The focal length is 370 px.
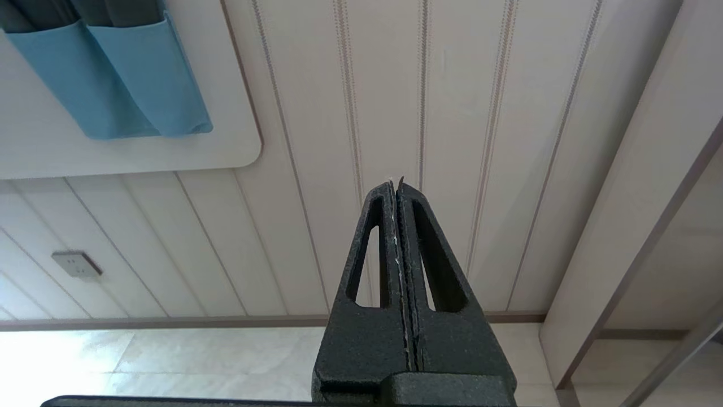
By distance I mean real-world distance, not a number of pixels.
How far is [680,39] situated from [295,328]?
1.040m

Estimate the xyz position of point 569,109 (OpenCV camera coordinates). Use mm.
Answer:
(362, -174, 638)

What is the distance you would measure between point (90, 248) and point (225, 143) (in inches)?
19.83

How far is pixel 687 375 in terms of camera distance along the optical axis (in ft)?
2.921

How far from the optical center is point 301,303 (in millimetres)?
1030

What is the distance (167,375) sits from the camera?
991 mm

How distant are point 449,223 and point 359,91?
365mm

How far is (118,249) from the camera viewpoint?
34.26 inches

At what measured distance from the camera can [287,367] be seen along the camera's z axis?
98.9 centimetres

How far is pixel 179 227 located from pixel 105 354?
0.560m

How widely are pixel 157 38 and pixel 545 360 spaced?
3.636ft

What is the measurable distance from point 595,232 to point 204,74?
30.66 inches

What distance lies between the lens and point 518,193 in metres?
0.762

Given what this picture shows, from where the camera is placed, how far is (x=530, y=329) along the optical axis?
1036 mm

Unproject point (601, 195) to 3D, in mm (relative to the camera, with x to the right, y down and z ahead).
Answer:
(462, -26, 703)

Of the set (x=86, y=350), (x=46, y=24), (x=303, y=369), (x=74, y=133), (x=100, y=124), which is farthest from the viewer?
(x=86, y=350)

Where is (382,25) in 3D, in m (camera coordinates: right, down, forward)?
(0.029, -0.272, 0.541)

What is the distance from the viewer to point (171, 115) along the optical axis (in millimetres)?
575

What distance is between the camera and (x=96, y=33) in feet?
1.596

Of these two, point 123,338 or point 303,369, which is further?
point 123,338

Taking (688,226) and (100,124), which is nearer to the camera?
(100,124)

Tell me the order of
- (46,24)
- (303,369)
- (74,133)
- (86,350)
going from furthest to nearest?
(86,350), (303,369), (74,133), (46,24)

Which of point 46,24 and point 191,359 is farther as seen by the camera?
point 191,359
